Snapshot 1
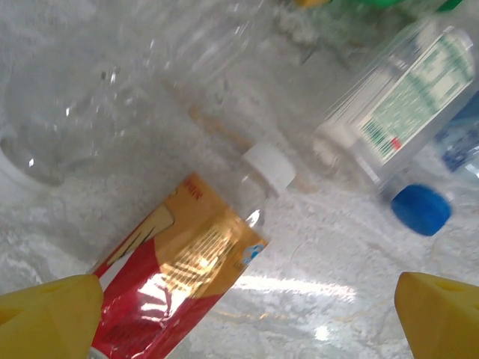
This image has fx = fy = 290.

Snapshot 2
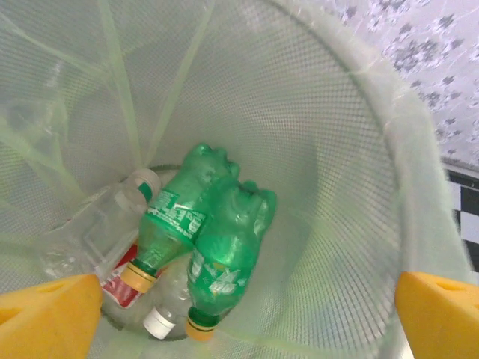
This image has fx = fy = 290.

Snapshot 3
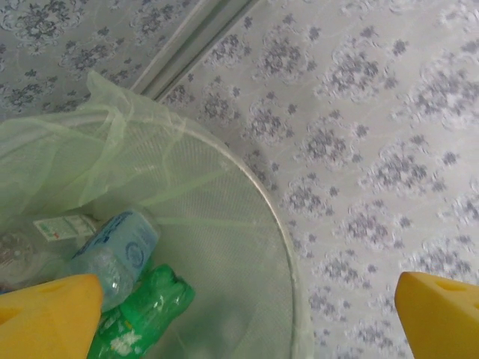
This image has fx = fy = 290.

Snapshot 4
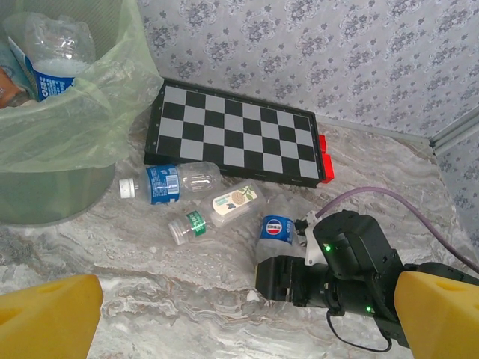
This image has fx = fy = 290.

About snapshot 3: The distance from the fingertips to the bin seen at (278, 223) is 18.5 cm.
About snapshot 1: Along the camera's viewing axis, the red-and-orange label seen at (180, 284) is 13.8 cm out.
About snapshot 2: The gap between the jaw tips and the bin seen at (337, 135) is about 11.4 cm.
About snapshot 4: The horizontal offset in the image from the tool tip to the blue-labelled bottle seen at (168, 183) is 12.2 cm left.
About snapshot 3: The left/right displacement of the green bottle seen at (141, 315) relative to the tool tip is 11.3 cm left.
